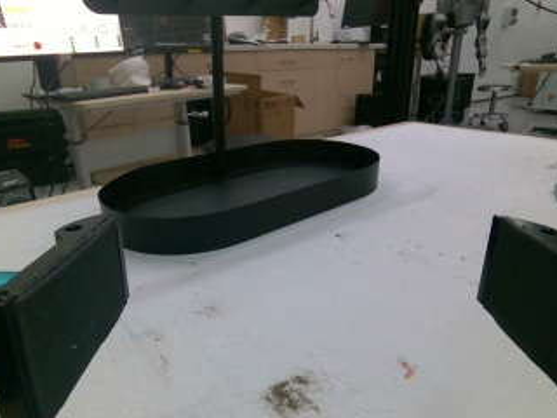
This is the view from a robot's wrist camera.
1. The surface at (465, 309) vs the surface at (404, 33): is the first one nearer the camera? Reply YES or NO.
YES
2. Of the surface at (21, 18) and the surface at (164, 61), which sits deeper in the scene?
the surface at (164, 61)
3. In this image, which is closer: the surface at (474, 202) or the surface at (359, 21)?
the surface at (474, 202)
4. In this picture, how far from the camera is the surface at (152, 33)?
1.78 metres
5. Could you work out the distance between the surface at (152, 33) and the surface at (404, 33)?
1.15 metres
